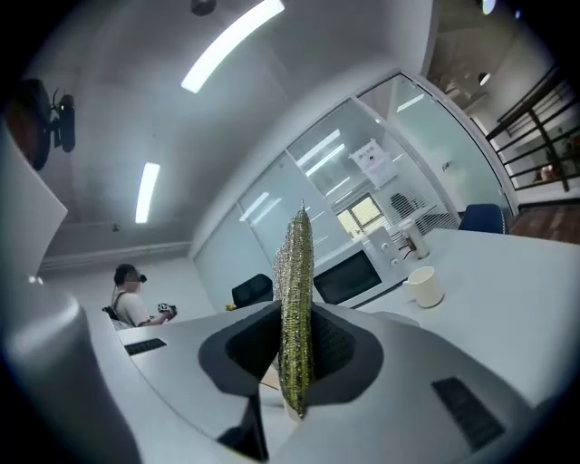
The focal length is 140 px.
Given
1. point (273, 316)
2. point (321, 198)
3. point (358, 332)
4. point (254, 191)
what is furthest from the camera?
point (254, 191)

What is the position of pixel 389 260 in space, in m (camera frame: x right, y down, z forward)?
(0.377, 0.113, 0.473)

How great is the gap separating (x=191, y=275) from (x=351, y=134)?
425.9 centimetres

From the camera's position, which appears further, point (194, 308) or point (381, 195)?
point (194, 308)

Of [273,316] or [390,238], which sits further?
[390,238]

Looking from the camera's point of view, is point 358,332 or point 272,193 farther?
point 272,193

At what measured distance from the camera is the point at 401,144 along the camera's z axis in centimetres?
109.3

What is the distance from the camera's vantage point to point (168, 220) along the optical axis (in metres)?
2.248

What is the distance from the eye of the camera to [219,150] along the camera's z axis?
70.82 inches

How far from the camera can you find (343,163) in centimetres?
141.1

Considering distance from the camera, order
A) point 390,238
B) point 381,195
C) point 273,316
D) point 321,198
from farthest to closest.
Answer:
1. point 321,198
2. point 381,195
3. point 390,238
4. point 273,316

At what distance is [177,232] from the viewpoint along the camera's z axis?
2.630 m

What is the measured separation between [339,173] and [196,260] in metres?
3.690

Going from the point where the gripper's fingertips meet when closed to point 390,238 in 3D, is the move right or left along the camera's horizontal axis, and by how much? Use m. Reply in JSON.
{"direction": "right", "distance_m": 0.385}

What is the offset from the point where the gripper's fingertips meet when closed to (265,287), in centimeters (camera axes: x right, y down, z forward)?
(-23.5, 42.3, 100.5)

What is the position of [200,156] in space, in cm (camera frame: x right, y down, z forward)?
(-141.1, -115.1, 170.6)

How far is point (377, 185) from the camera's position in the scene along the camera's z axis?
1267 millimetres

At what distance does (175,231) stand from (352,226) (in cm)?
354.0

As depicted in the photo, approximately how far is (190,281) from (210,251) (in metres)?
1.132

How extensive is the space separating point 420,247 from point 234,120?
237.9 centimetres

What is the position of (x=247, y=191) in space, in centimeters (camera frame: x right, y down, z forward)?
(-72.6, -64.1, 207.9)

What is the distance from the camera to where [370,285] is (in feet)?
1.665

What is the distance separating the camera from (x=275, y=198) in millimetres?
1857

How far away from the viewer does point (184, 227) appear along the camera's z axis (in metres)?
2.639

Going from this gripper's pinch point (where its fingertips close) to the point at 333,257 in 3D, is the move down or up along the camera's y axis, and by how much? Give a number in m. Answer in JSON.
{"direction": "down", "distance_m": 0.058}

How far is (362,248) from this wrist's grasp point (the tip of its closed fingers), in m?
0.503

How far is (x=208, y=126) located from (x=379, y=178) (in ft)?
7.304
